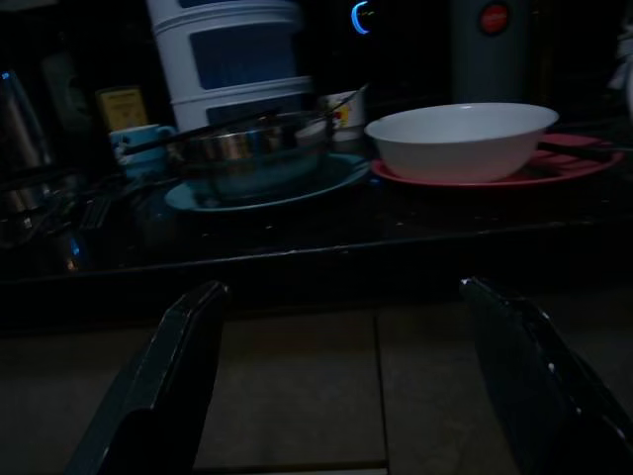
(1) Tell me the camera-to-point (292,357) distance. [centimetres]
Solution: 34.8 cm
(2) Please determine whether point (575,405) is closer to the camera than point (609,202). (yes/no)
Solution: yes
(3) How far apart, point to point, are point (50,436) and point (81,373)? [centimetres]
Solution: 10.4 cm
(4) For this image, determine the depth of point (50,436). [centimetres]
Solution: 41.1 cm
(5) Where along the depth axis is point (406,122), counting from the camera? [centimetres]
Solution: 44.0 cm
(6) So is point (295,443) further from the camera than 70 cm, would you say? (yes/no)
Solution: no
